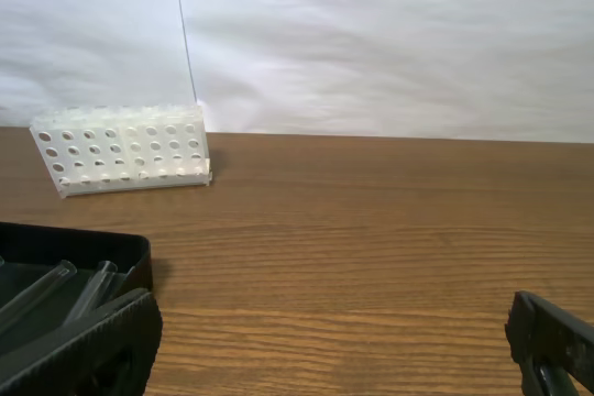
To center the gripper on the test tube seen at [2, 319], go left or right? left
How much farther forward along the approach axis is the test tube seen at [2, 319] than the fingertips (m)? 0.129 meters
